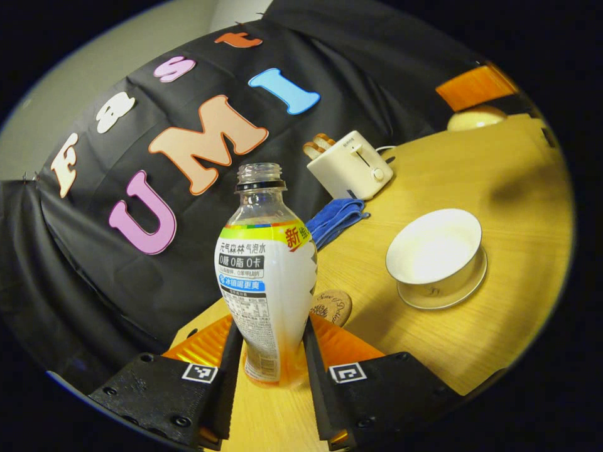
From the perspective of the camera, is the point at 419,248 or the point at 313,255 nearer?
the point at 313,255

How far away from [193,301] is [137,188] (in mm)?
539

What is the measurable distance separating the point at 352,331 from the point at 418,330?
7.0 cm

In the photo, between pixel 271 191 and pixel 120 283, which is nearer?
pixel 271 191

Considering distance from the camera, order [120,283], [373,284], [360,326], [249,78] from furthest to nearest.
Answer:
[249,78]
[120,283]
[373,284]
[360,326]

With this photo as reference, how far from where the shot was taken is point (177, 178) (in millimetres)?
602

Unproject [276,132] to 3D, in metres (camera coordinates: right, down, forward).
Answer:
(-0.083, -0.404, 0.687)

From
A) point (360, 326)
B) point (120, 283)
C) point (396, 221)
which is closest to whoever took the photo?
point (360, 326)

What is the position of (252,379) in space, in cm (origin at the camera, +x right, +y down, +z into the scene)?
(-3.1, 13.5, 10.8)

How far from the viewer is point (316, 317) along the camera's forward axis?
12.6 cm

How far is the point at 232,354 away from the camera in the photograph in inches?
3.16

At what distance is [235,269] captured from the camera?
8.5 centimetres

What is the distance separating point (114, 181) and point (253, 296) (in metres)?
0.872

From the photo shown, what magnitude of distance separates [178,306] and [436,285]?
2.620ft

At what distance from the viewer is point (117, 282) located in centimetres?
48.9

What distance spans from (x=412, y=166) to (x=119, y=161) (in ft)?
3.384

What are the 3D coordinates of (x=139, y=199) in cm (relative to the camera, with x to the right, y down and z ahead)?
(-59.8, -11.7, 56.6)

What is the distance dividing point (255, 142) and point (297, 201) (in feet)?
0.968

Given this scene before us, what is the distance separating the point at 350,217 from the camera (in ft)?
1.333

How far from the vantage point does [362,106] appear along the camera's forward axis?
0.731 metres

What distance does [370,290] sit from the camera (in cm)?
20.6

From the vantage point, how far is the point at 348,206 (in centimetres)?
43.2

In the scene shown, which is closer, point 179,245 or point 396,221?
point 396,221
